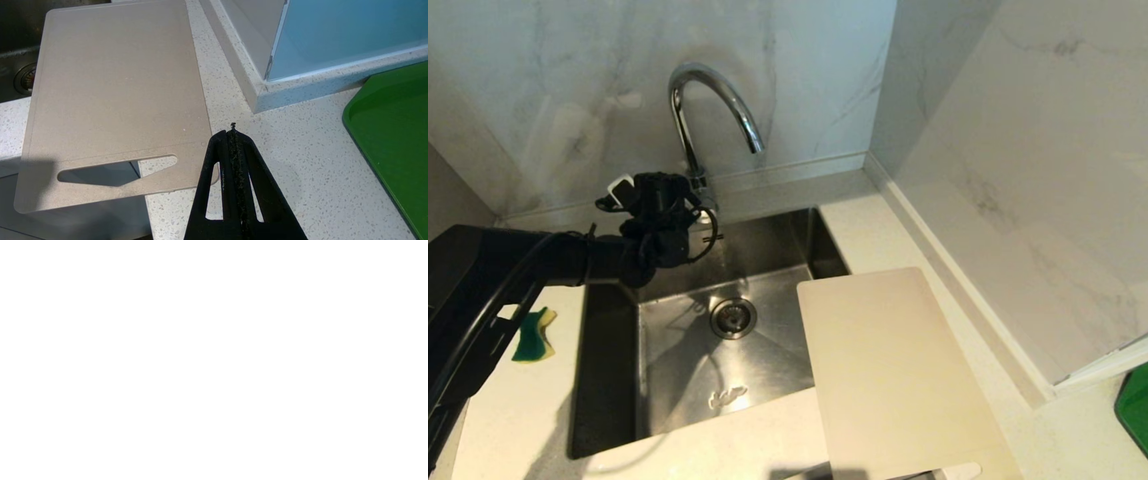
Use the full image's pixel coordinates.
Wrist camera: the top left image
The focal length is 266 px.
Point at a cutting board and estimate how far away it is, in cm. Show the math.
Location: (116, 95)
Edges: (29, 112), (204, 94)
Apparent span = √((204 - 29)² + (112 - 94)²) = 176 px
Actual span ≈ 24.8 cm
Depth = focal length · actual span / apparent span = 266 · 24.8 / 176 = 37.5 cm
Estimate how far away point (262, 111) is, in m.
0.361
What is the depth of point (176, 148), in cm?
33.8
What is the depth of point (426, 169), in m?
0.324
